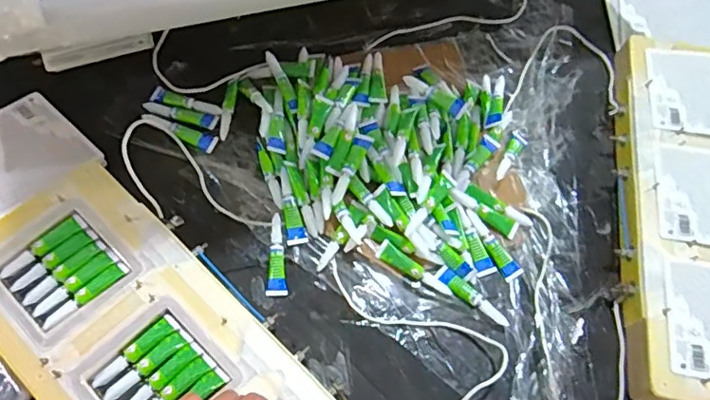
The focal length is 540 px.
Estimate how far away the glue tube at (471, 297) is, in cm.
52.8
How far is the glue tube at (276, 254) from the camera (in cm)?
53.3
